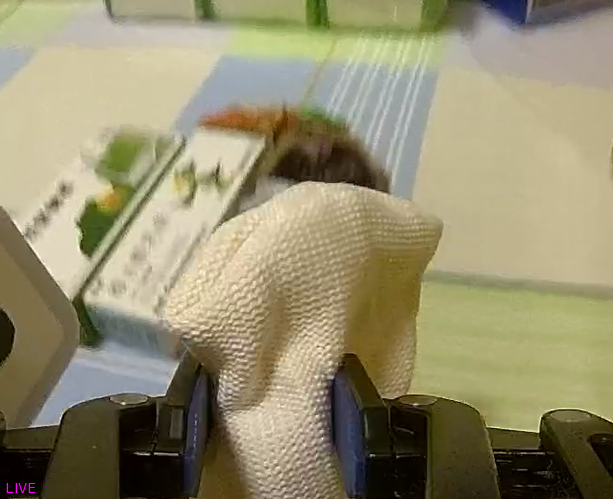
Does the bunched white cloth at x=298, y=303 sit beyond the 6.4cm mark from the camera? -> Yes.
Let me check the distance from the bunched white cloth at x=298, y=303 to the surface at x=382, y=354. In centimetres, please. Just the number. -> 3.0
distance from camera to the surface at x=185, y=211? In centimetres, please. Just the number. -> 31.5
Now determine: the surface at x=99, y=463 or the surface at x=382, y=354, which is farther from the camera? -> surface at x=382, y=354
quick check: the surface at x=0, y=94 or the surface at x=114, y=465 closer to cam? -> surface at x=114, y=465
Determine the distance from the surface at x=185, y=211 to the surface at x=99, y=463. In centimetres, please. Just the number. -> 24.1
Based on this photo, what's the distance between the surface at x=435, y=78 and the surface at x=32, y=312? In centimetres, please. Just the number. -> 31.3
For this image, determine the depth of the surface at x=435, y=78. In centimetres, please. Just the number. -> 43.0
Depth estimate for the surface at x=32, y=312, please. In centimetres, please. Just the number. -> 19.4
